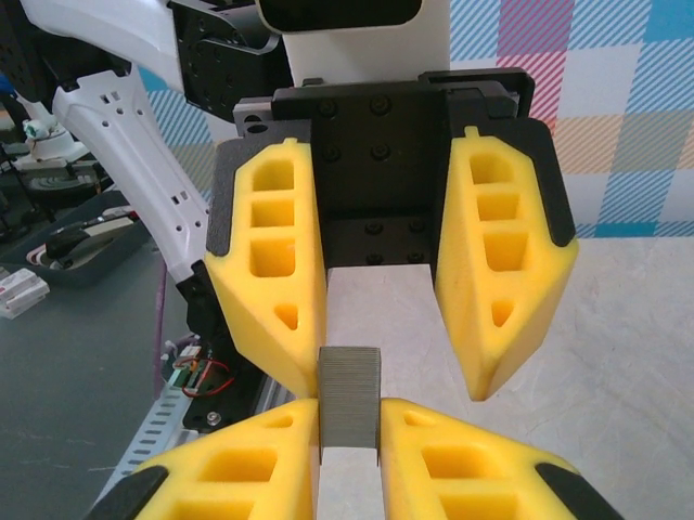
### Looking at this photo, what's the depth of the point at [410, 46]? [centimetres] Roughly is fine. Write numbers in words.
Thirteen centimetres

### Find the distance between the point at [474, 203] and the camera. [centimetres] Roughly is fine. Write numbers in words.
Ten centimetres

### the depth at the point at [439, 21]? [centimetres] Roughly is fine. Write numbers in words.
Thirteen centimetres

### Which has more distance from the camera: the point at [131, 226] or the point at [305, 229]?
The point at [131, 226]

